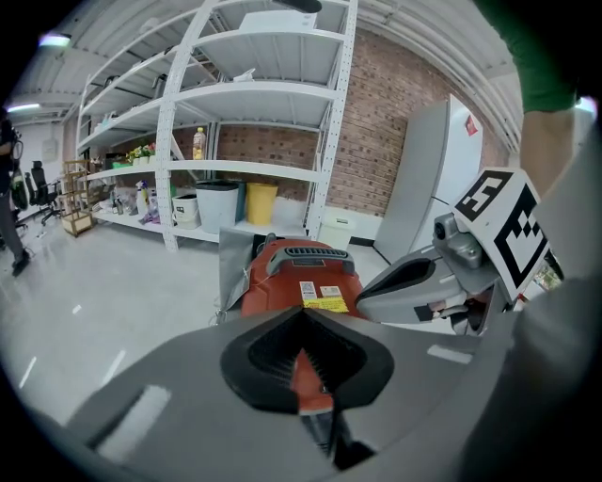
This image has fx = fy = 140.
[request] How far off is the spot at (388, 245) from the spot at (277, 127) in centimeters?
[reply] Looks like 151.0 centimetres.
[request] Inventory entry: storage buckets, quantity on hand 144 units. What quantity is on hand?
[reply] The entry lists 144 units on hand.
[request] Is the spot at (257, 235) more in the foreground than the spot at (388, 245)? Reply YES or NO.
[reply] YES
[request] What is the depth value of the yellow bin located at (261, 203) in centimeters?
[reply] It's roughly 94.6 centimetres from the lens.
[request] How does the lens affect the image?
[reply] The wide fisheye lens bends straight lines and leaves the corners dark.
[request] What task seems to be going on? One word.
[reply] Grasping
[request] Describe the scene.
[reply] A gripper is close to a red and grey appliance-like object with labels on it, in a room with a shiny pale floor. Behind it are white metal shelves holding buckets, a bottle and plants, along with a brick-patterned wall and a tall light-coloured cabinet or fridge. A second gripper-like device with black-and-white markers is on the right, near an arm in a green sleeve.
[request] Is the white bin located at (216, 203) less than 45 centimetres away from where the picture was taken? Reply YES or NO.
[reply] NO
